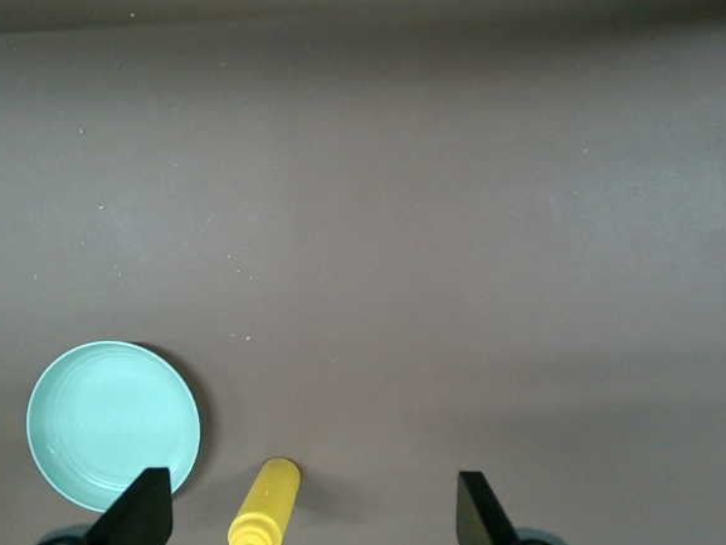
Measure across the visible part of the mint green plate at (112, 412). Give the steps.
Actual size ≈ 19.6 cm
Edges: (29, 444), (194, 400)
Size in the image = √((194 - 29)² + (444 - 400)²) = 171 px
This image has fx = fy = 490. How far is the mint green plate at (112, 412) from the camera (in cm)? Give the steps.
Depth = focal length · actual size / size in the image = 490 · 19.6 / 171 = 56.2 cm
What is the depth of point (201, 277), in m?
0.553
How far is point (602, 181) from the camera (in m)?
0.529
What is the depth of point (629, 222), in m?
0.531
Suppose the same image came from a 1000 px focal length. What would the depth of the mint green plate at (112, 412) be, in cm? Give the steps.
Depth = focal length · actual size / size in the image = 1000 · 19.6 / 171 = 114.6 cm
